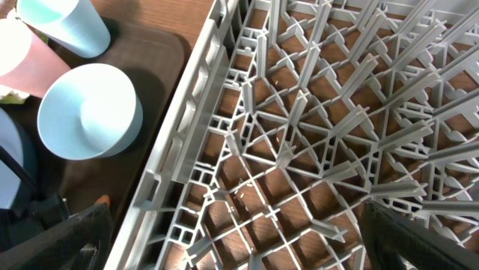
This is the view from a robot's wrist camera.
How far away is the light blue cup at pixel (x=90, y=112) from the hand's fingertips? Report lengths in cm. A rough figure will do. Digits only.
31
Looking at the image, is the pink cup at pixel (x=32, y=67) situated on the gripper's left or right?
left
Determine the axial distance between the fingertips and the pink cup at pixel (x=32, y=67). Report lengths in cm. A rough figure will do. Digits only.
21
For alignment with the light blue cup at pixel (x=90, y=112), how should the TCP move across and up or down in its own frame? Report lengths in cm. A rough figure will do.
left 20 / down 4
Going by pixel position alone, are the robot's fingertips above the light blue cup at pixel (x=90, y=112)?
no
